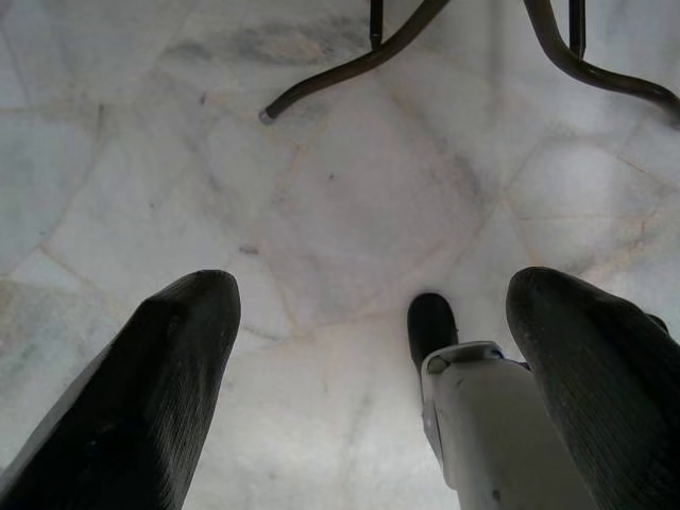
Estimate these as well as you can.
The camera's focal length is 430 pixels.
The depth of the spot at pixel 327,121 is 70.9 centimeters.
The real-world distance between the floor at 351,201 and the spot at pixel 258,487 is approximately 47.4 centimeters.
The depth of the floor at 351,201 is 69.3 centimeters.
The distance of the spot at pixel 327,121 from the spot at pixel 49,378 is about 64.9 centimeters.
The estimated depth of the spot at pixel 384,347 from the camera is 66.7 centimeters.
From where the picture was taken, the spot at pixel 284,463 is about 67.4 centimeters away.
